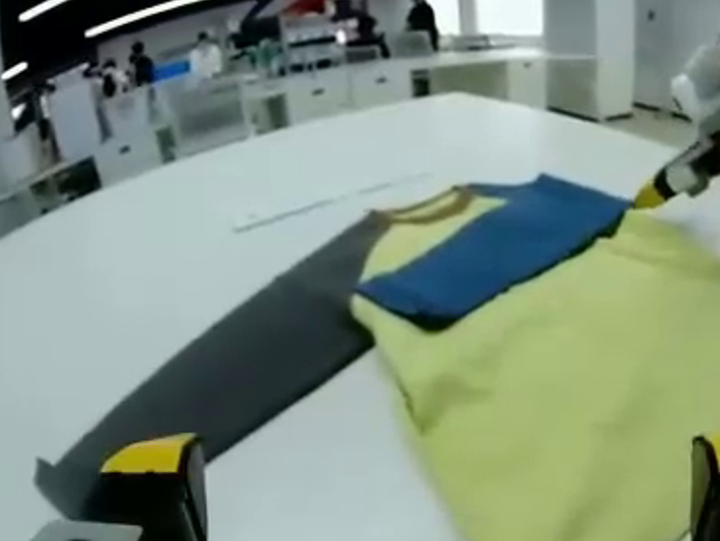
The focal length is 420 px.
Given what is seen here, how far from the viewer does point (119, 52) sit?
518.4 cm

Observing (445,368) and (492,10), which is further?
(492,10)

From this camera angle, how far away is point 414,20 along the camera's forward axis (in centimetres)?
418.1

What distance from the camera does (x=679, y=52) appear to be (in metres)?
3.161

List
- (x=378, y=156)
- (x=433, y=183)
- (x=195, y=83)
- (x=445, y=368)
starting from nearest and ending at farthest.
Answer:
(x=445, y=368) < (x=433, y=183) < (x=378, y=156) < (x=195, y=83)

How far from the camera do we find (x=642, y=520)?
0.142 m

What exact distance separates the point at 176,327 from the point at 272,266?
0.120 meters

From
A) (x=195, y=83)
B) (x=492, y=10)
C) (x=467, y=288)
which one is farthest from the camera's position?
(x=492, y=10)

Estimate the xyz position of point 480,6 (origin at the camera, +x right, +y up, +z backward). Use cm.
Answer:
(158.1, 386.9, -504.6)

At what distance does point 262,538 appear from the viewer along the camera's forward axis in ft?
0.611

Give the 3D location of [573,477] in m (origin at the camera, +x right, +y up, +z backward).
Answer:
(0.105, -0.109, -0.176)

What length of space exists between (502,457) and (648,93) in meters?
5.323

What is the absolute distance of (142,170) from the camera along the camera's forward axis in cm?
207.4

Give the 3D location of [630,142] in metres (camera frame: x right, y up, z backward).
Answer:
(0.488, 0.241, -0.627)

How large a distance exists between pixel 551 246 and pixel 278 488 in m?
0.306

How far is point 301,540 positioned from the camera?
0.183 metres

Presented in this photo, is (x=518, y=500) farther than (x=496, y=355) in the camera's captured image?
No

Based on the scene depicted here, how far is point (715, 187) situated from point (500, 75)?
8.954 ft

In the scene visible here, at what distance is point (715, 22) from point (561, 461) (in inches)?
199.54

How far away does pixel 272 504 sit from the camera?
0.204 meters

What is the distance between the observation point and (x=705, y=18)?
8.803ft

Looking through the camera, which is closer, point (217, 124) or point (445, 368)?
point (445, 368)

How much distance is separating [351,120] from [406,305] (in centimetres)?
79.7
